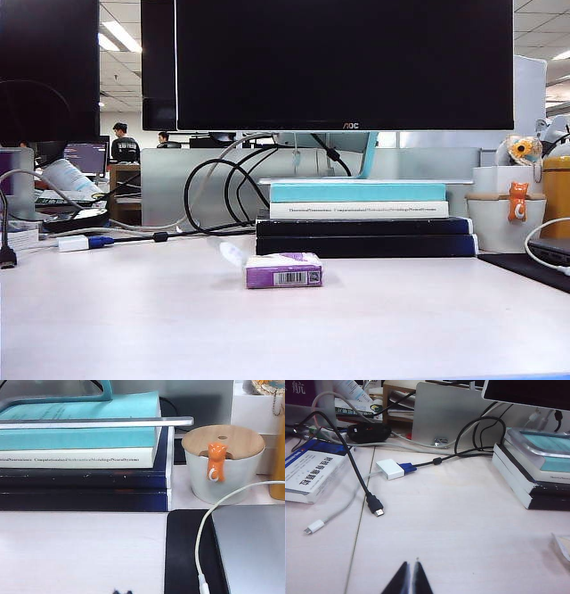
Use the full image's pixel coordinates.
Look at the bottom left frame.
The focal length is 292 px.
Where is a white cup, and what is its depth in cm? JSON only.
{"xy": [222, 464], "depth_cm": 33.7}
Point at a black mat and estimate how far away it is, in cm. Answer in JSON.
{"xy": [191, 578], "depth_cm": 28.3}
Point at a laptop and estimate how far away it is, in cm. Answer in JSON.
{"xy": [284, 565], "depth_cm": 26.6}
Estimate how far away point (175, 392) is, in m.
0.59
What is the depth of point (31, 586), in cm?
29.0
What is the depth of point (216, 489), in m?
0.37
